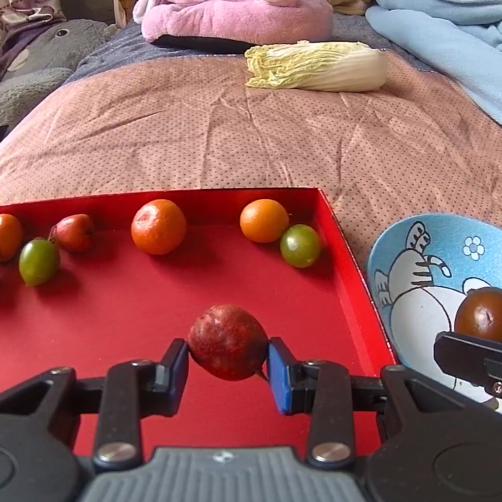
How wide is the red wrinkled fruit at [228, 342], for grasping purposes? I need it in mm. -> 33 mm.
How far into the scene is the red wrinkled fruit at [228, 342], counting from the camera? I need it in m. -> 0.145 m.
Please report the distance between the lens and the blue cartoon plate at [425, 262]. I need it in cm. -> 27.7 cm.
